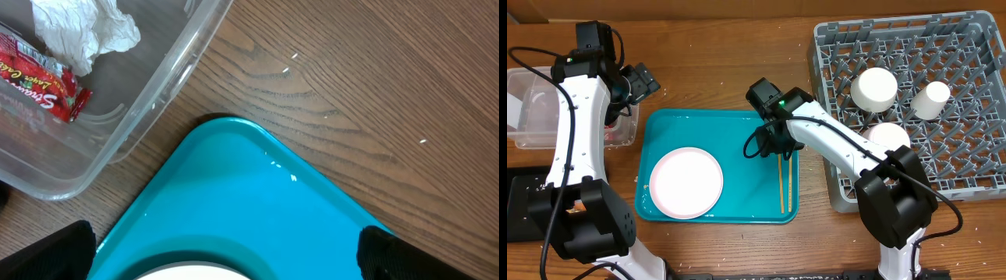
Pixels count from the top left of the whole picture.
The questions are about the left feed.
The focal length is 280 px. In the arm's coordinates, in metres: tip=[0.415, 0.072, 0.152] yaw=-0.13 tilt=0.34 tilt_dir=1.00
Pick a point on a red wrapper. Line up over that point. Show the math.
Red wrapper: at (23, 65)
Spot straight below the gripper: (199, 151)
Gap right in the image ≈ -0.123 m
Gap up in the image ≈ 0.069 m
Image right, in the arm's axes = (cos(yaw), sin(yaw)) = (cos(-0.13), sin(-0.13)) = (0.992, -0.130)
Image up, in the arm's axes = (-sin(yaw), cos(yaw)) = (0.130, 0.992)
Move = gap right × image right + gap up × image up = -0.123 × (0.992, -0.130) + 0.069 × (0.130, 0.992) = (-0.113, 0.084) m
Target = tip + move = (0.415, 0.072) + (-0.113, 0.084) = (0.302, 0.156) m
Distance to move = √((-0.113)² + 0.084²) = 0.141 m
Lined up to begin with (within 0.02 m)? 0.141 ≥ 0.02, so no
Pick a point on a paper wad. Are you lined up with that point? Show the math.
Paper wad: at (82, 23)
Spot straight below the gripper: (199, 151)
Gap right in the image ≈ -0.078 m
Gap up in the image ≈ 0.095 m
Image right, in the arm's axes = (cos(yaw), sin(yaw)) = (cos(-0.13), sin(-0.13)) = (0.992, -0.130)
Image up, in the arm's axes = (-sin(yaw), cos(yaw)) = (0.130, 0.992)
Move = gap right × image right + gap up × image up = -0.078 × (0.992, -0.130) + 0.095 × (0.130, 0.992) = (-0.065, 0.104) m
Target = tip + move = (0.415, 0.072) + (-0.065, 0.104) = (0.350, 0.176) m
Distance to move = √((-0.065)² + 0.104²) = 0.123 m
Lined up (within 0.02 m)? 0.123 ≥ 0.02, so no
